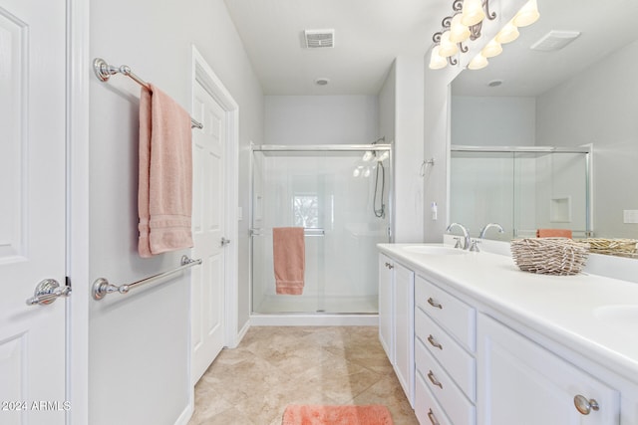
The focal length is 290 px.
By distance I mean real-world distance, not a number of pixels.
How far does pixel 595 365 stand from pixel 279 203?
2.61 meters

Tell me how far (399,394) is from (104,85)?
207cm

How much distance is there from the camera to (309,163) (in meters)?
2.96

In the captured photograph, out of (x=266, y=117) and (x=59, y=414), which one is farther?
(x=266, y=117)

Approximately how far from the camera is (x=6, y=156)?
646mm

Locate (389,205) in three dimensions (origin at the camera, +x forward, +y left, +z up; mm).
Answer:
(2859, -699, 69)

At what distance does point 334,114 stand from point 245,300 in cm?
242

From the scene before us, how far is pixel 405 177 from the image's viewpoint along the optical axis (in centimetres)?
276

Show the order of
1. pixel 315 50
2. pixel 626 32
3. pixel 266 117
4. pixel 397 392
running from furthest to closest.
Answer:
1. pixel 266 117
2. pixel 315 50
3. pixel 397 392
4. pixel 626 32

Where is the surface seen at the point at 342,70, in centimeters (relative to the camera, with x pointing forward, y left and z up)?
(297, -24, 147)

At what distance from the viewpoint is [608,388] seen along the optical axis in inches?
19.5

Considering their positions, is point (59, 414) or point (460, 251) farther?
point (460, 251)

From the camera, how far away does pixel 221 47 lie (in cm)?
200

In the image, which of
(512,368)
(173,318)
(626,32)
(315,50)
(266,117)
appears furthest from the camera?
(266,117)

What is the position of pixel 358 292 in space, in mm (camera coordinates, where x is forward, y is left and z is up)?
(3014, -413, -836)

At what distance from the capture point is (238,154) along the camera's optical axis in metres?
2.36

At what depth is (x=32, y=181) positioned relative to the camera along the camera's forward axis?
2.30 ft

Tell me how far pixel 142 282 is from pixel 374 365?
1675mm

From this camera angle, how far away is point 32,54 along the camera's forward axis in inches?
27.5

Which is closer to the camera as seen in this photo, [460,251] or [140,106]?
[140,106]

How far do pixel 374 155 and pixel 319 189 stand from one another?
67cm

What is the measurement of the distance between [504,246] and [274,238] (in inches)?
77.0

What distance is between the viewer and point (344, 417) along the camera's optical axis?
1521 millimetres
